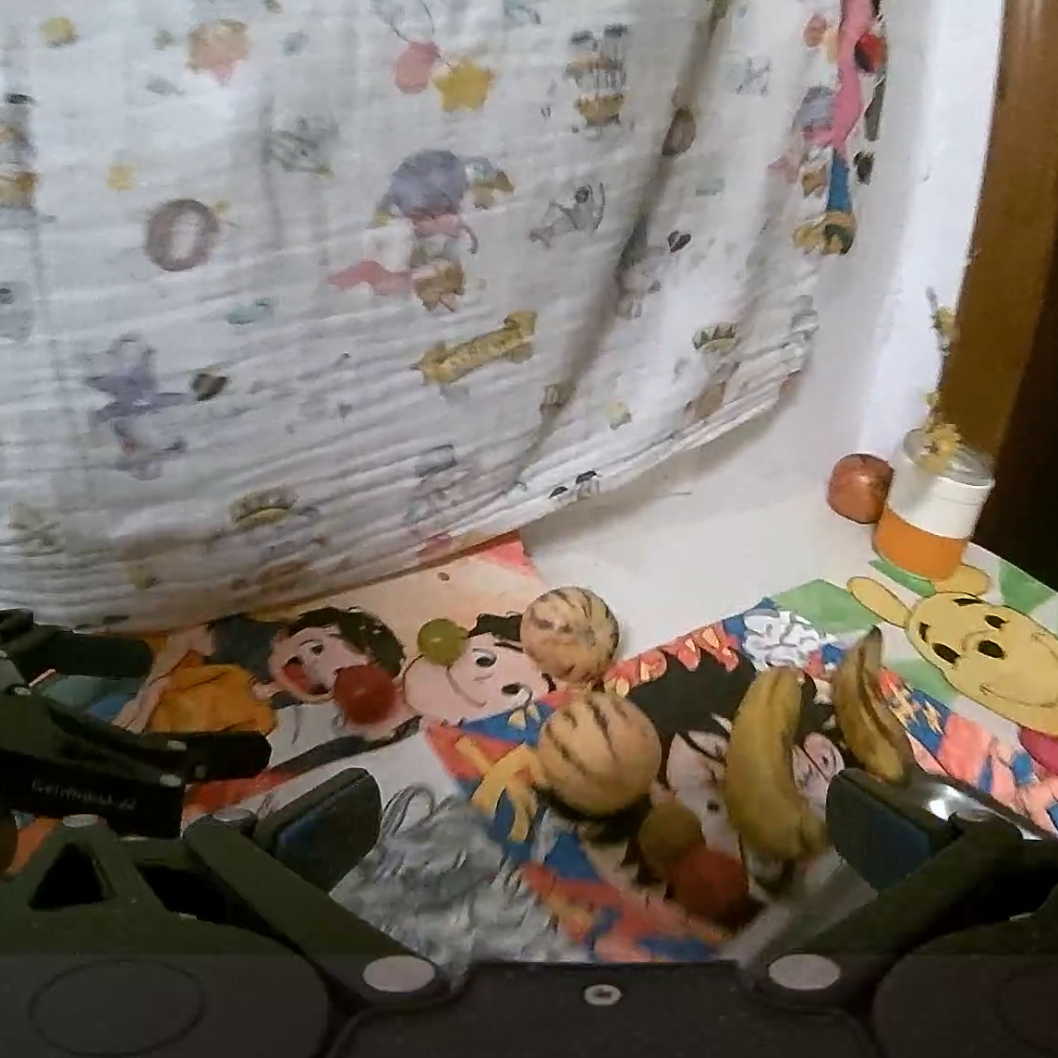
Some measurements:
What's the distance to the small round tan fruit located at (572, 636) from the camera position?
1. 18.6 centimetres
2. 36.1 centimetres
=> 2. 36.1 centimetres
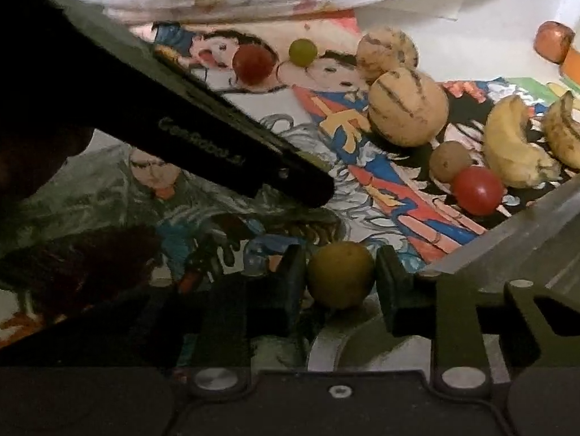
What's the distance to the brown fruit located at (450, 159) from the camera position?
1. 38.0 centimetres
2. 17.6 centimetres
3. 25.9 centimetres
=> 3. 25.9 centimetres
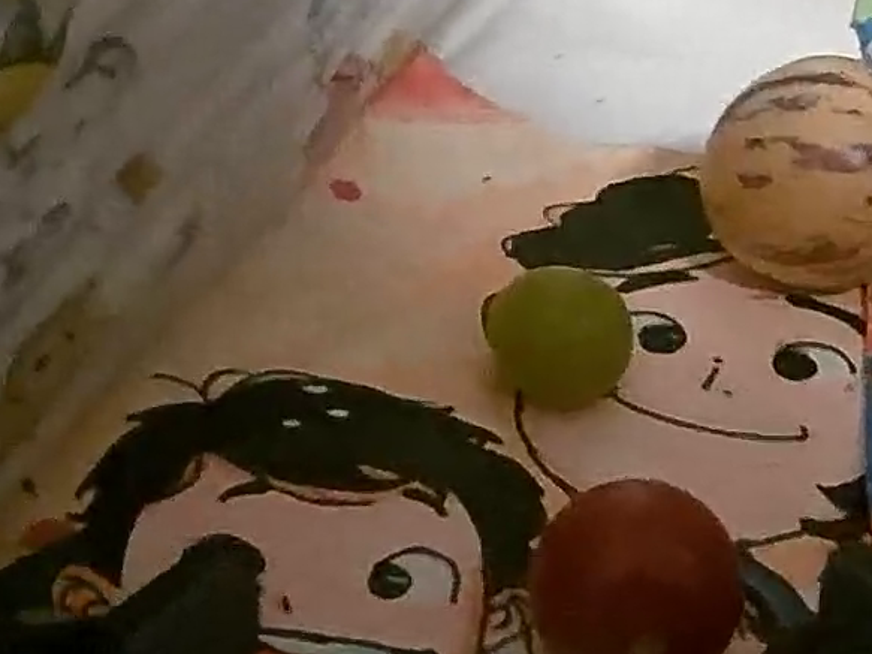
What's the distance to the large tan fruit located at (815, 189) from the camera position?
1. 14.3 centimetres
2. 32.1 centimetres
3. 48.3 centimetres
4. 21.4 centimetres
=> 4. 21.4 centimetres
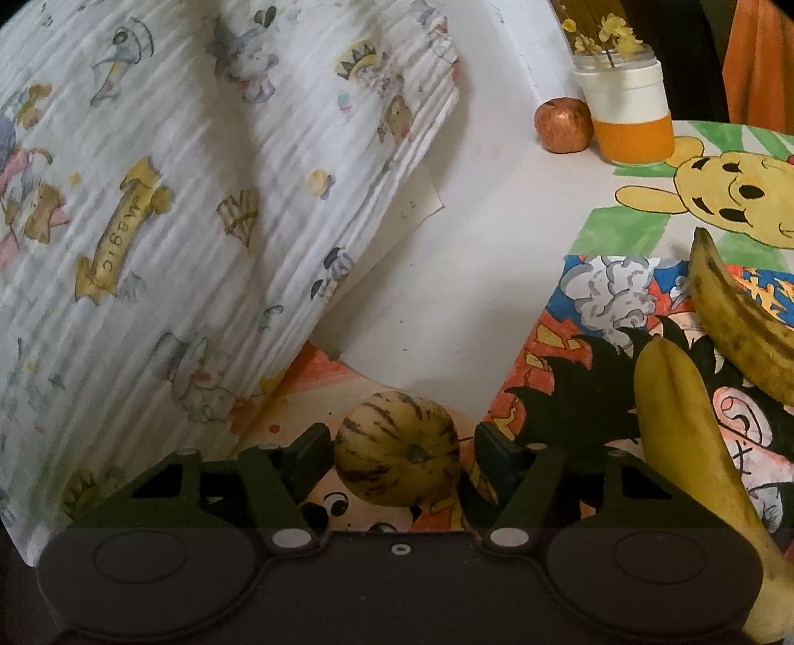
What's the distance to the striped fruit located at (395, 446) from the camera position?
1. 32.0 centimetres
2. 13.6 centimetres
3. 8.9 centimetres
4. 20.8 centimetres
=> 2. 13.6 centimetres
